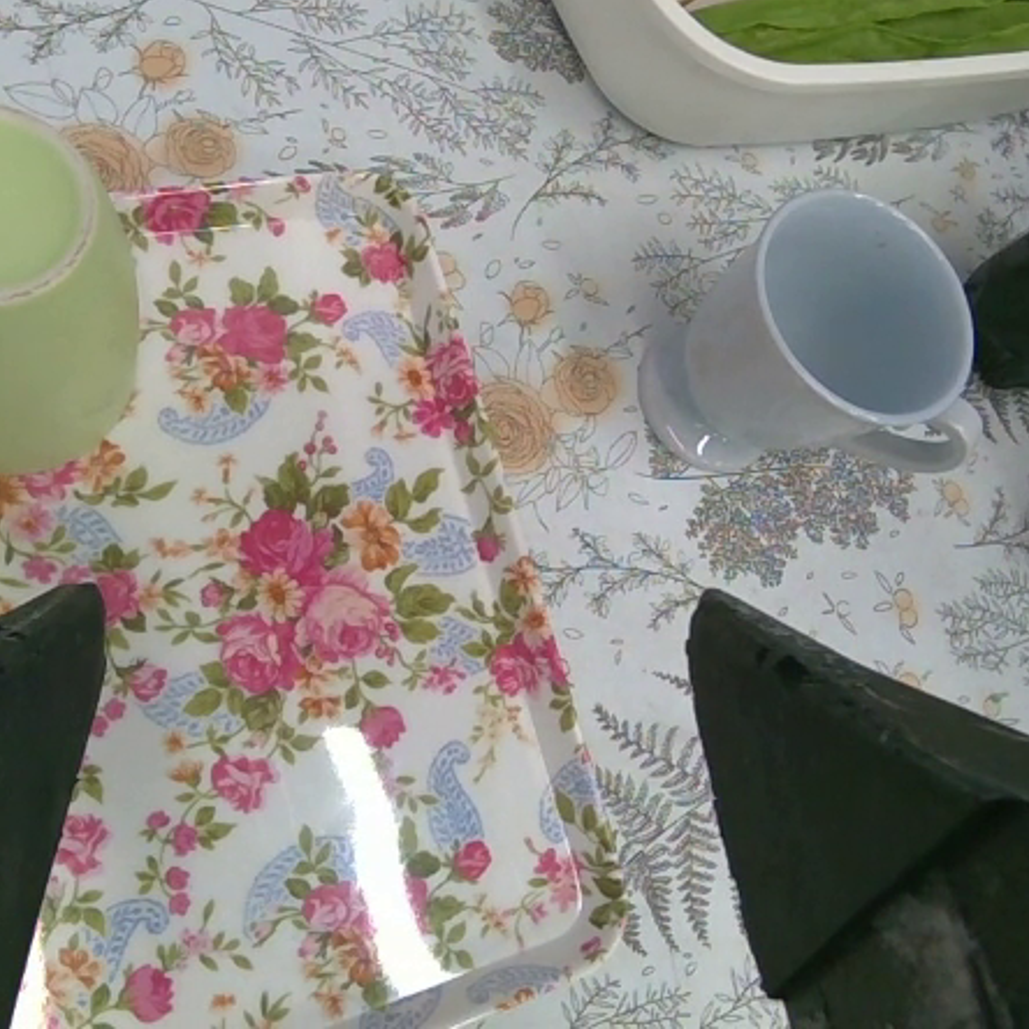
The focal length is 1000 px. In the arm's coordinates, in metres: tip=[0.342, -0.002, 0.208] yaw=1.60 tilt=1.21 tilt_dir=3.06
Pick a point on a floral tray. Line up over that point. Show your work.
Floral tray: pixel (344, 610)
Going straight down, the gripper lands at: (236, 719)
Offset right in the picture ≈ 0.035 m
Offset up in the picture ≈ 0.038 m
Picture right, in the arm's axes = (cos(yaw), sin(yaw)) = (cos(1.60), sin(1.60)) = (-0.029, 1.000)
Picture up, in the arm's axes = (-sin(yaw), cos(yaw)) = (-1.000, -0.029)
Move = offset right · picture right + offset up · picture up = 0.035 · (-0.029, 1.000) + 0.038 · (-1.000, -0.029) = (-0.039, 0.034) m
New position = tip + move = (0.342, -0.002) + (-0.039, 0.034) = (0.303, 0.032) m
Distance to move = √((-0.039)² + 0.034²) = 0.052 m
Lined up before the move (within 0.02 m)? 0.052 ≥ 0.02, so no
